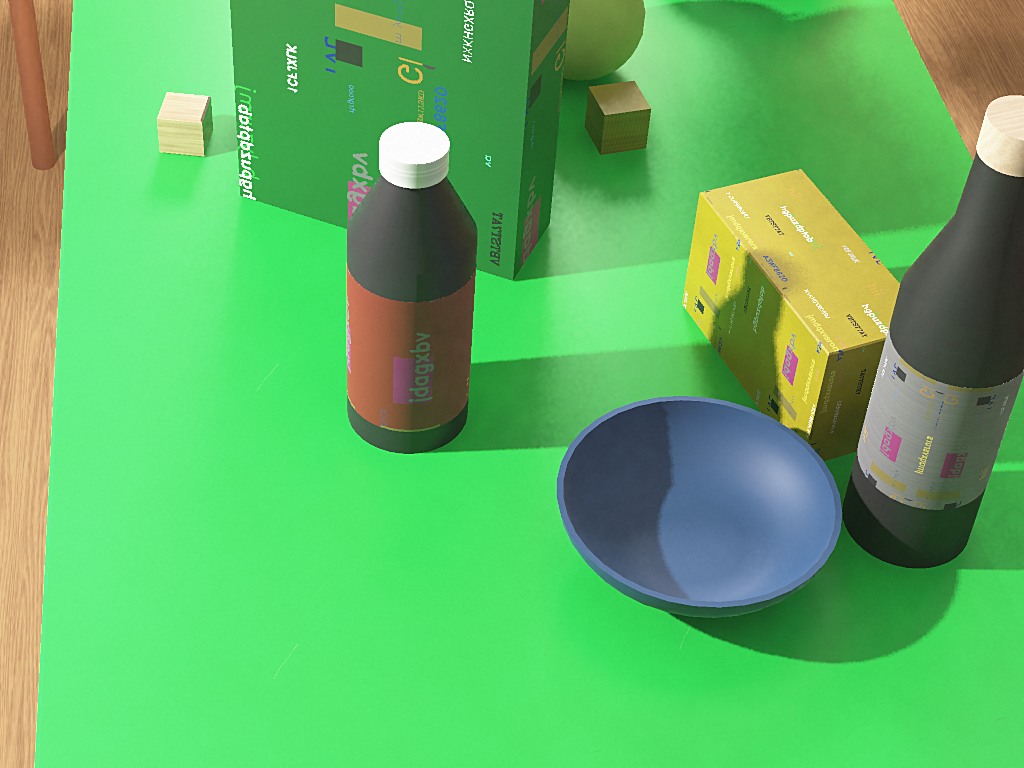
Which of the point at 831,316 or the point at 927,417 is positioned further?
the point at 831,316

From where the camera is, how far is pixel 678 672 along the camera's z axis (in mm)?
823

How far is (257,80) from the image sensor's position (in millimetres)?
981

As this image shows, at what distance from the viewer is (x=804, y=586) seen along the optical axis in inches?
33.93

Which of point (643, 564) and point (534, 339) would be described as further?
point (534, 339)

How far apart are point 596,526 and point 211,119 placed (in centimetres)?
36.0

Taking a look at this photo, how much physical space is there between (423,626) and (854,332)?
238mm

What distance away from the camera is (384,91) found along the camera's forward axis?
95.3cm

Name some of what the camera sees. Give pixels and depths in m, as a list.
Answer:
- block (185,124): 1.048 m

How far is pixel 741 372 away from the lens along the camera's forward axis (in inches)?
37.41

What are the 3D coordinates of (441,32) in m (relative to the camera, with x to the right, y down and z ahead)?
(-0.034, -0.169, 0.915)

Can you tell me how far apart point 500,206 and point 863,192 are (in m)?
0.229

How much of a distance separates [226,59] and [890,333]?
490 millimetres

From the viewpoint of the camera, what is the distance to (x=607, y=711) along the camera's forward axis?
2.643ft

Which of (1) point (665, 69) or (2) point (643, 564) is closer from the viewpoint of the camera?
(2) point (643, 564)

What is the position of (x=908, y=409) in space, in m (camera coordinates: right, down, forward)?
(0.169, 0.011, 0.814)

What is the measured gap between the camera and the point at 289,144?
1.001 metres

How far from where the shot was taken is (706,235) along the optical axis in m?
0.949
